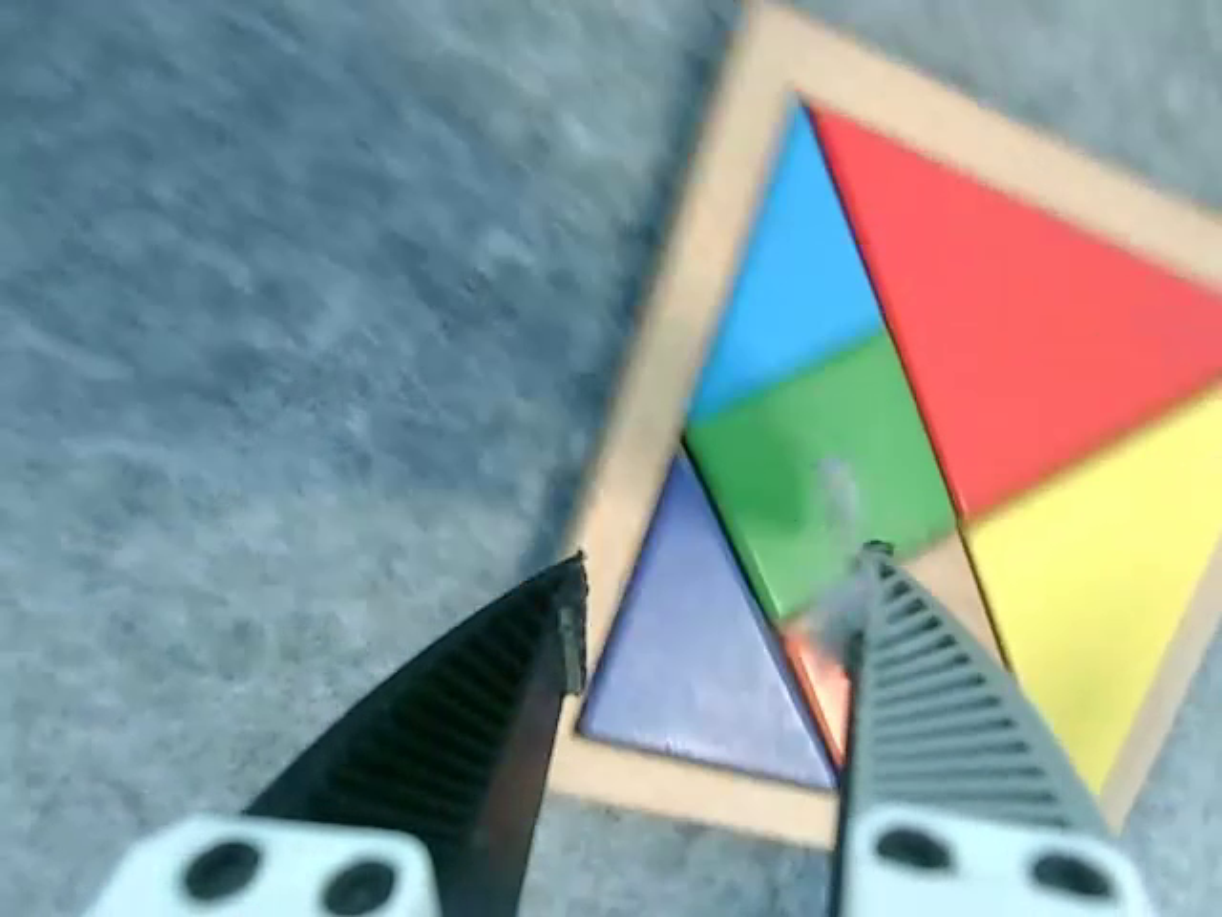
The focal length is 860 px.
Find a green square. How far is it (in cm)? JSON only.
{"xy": [846, 411], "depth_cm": 13.9}
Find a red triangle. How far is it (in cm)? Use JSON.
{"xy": [1041, 339], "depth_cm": 14.5}
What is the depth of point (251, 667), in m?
0.133
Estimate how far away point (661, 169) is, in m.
0.134
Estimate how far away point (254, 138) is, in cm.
12.0
